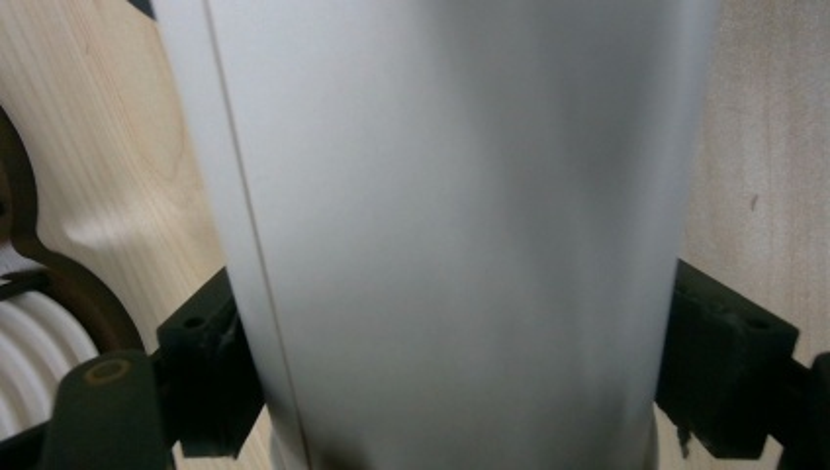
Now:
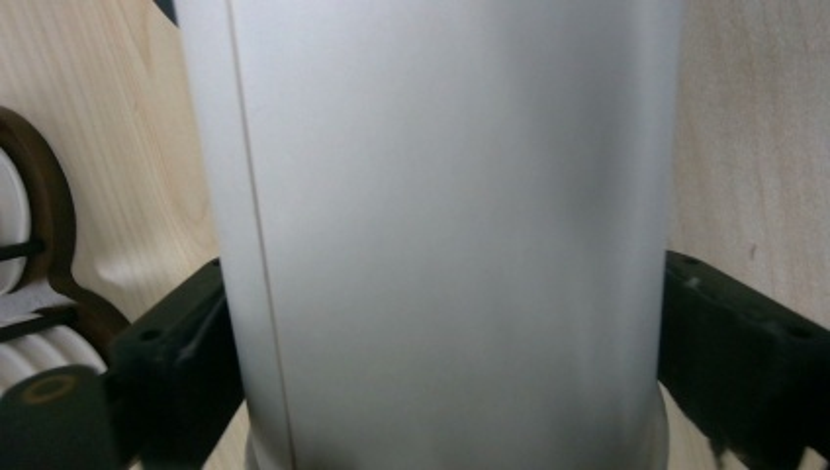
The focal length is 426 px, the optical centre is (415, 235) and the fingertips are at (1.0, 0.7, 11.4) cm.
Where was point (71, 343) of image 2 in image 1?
[46, 310]
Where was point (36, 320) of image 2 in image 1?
[3, 286]
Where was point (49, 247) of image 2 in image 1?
[8, 209]
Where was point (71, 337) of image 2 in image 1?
[46, 304]
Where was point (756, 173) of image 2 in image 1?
[765, 118]
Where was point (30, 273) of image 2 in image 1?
out of view
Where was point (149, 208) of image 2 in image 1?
[115, 164]
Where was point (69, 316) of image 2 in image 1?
[40, 281]
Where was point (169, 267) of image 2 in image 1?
[143, 228]
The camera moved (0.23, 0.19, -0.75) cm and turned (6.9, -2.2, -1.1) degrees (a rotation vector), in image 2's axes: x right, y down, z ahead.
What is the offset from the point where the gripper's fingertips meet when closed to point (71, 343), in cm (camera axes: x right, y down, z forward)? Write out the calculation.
Same point in image 1: (46, 310)
Lens distortion: small, but there's too little parallax to triangulate reliably
Depth by eye ≈ 19.3 cm
Right of the camera ≈ -15.8 cm
Down from the camera ≈ 5.0 cm
Offset = (right, down, depth) - fingertips = (-15.8, 5.0, 19.3) - (1.0, 0.7, 11.4) = (-16.8, 4.3, 7.9) cm
Is that point where the fingertips would close? no
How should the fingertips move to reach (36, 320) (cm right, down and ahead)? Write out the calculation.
Same point in image 1: (3, 286)
Lens distortion: small, but there's too little parallax to triangulate reliably
Depth by eye ≈ 18.8 cm
Right of the camera ≈ -16.9 cm
Down from the camera ≈ 3.8 cm
Offset = (right, down, depth) - fingertips = (-16.9, 3.8, 18.8) - (1.0, 0.7, 11.4) = (-17.9, 3.1, 7.4) cm
Is that point where the fingertips would close? no
